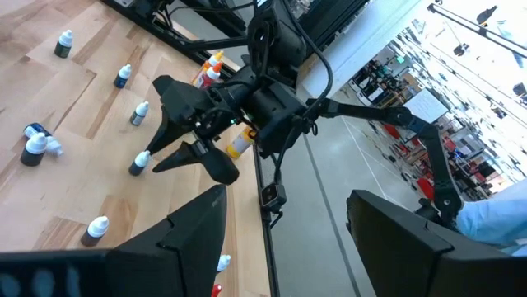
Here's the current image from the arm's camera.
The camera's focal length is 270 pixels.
<question>Suppose both were swapped for identical balls at the same spots. Which ball would appear larger, the white cap at (97, 228) or the white-capped bottle at (142, 110)?</question>
<answer>the white cap</answer>
<question>Is the pixel column number of the white-capped bottle at (142, 110) lower than that of the image's centre column?</question>
<answer>yes</answer>
